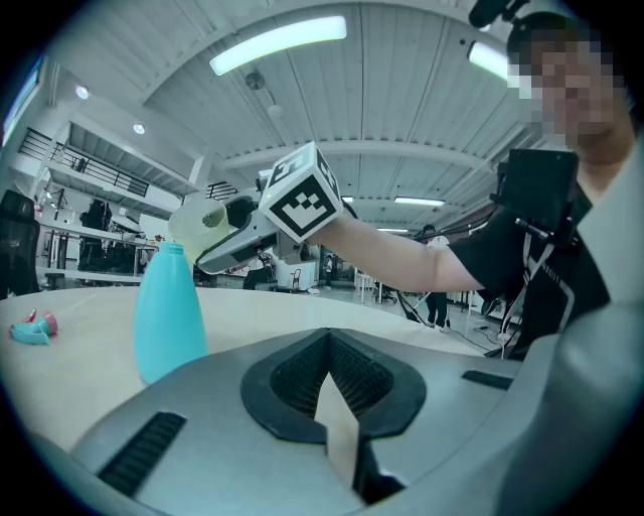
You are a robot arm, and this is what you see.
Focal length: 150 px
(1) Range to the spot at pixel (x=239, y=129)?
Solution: 176.1 cm
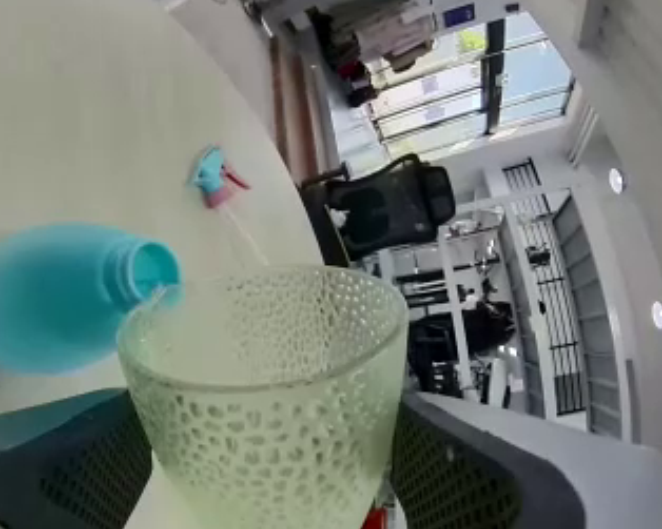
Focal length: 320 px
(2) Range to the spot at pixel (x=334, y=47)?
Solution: 384.6 cm
